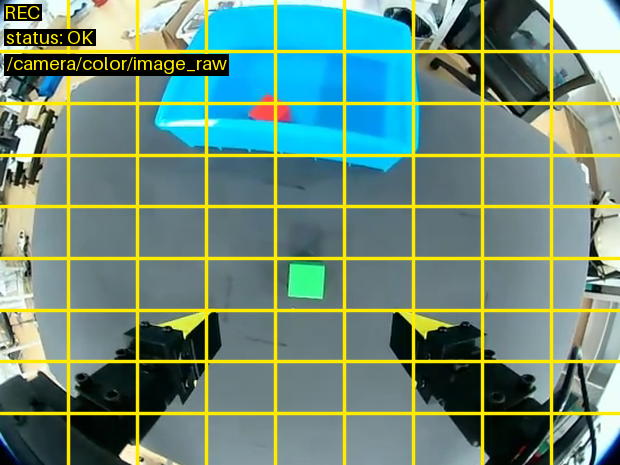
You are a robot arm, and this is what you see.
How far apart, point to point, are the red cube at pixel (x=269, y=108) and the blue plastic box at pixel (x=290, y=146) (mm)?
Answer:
44
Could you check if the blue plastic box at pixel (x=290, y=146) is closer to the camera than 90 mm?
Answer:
no
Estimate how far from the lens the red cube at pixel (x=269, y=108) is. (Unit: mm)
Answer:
202
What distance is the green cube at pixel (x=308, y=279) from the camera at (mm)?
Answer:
197
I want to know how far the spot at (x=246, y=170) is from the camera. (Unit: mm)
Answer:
230
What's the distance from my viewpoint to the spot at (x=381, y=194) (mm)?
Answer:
229
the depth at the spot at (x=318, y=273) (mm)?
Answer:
197
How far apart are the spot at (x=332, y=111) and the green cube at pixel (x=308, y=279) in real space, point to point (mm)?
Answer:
173
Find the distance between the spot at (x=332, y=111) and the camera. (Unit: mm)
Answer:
231
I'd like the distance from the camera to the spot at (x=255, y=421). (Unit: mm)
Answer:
219
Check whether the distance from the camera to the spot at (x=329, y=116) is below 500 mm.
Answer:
yes
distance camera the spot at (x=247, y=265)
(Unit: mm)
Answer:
226
